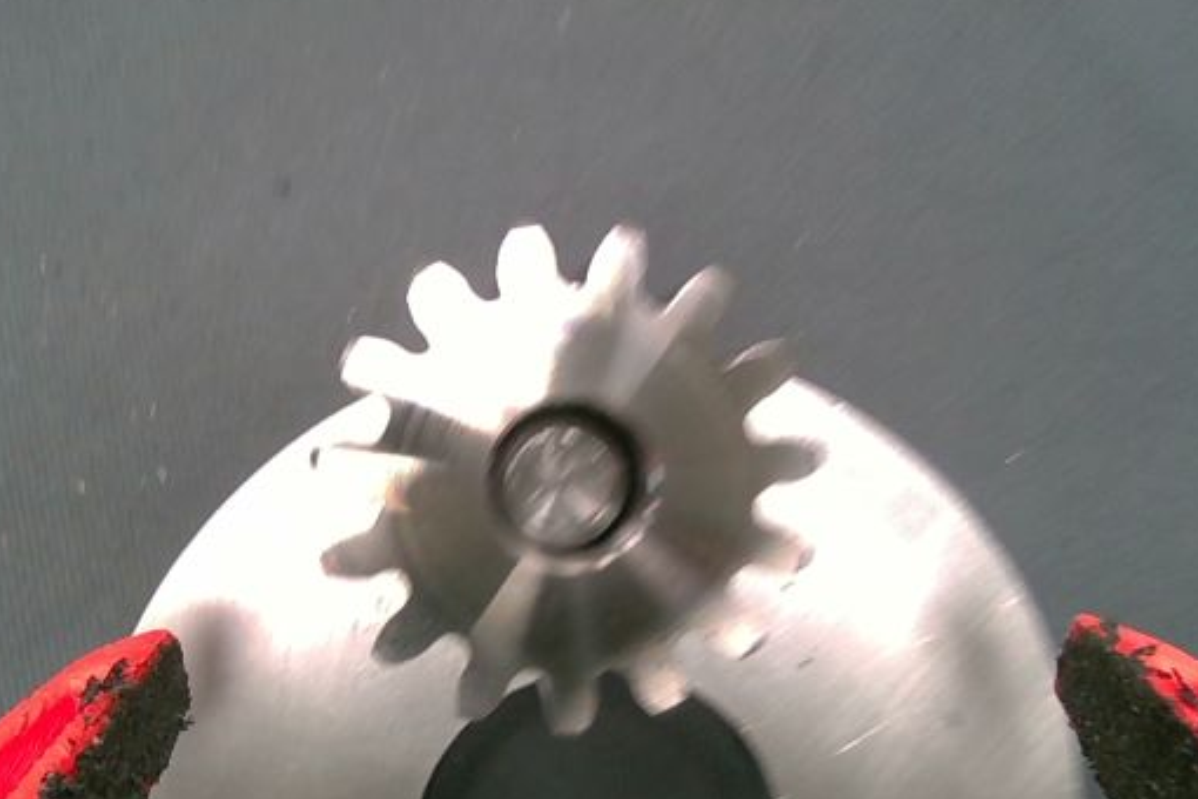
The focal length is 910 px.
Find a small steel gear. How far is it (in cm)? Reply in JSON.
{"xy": [569, 522], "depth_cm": 9.0}
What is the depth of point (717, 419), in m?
0.089
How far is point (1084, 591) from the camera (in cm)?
13.0
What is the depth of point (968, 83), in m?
0.128
